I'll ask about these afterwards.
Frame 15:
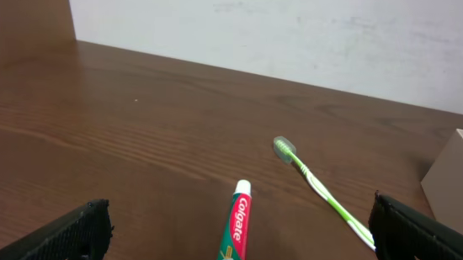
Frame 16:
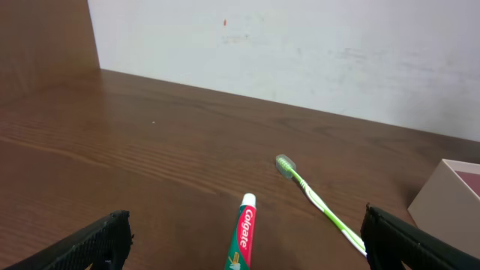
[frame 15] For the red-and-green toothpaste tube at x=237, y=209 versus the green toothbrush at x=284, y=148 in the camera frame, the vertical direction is down.
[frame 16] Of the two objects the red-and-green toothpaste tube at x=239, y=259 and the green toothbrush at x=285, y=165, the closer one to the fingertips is the red-and-green toothpaste tube.
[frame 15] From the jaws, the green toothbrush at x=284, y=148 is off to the right as seen in the photo.
